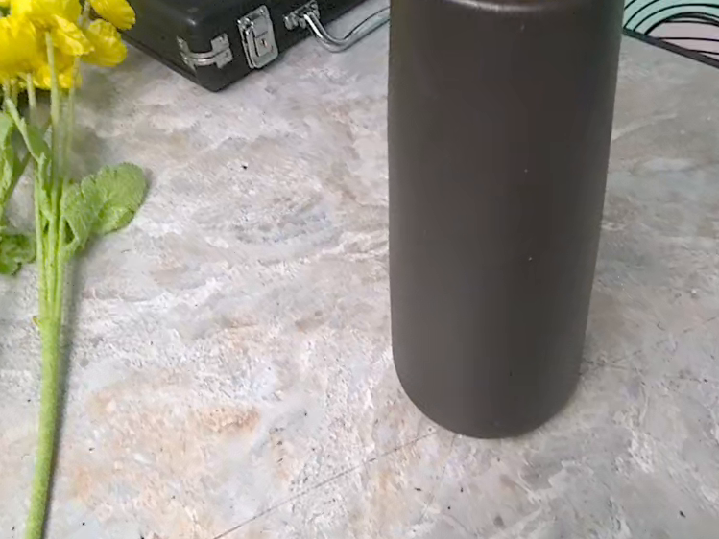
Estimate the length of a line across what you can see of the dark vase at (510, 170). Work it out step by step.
Physical size ~ 8.0 cm
Edge pixels: (389, 163), (605, 176)
Apparent size = sqrt((605 - 389)**2 + (176 - 163)**2) = 216 px
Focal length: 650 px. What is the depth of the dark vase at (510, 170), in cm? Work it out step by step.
Depth = focal length * physical size / apparent size = 650 * 8.0 / 216 = 24.1 cm
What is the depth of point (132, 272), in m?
0.402
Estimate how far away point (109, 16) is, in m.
0.513
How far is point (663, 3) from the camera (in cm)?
57.4
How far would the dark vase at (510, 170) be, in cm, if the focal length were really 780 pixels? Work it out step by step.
Depth = focal length * physical size / apparent size = 780 * 8.0 / 216 = 28.9 cm
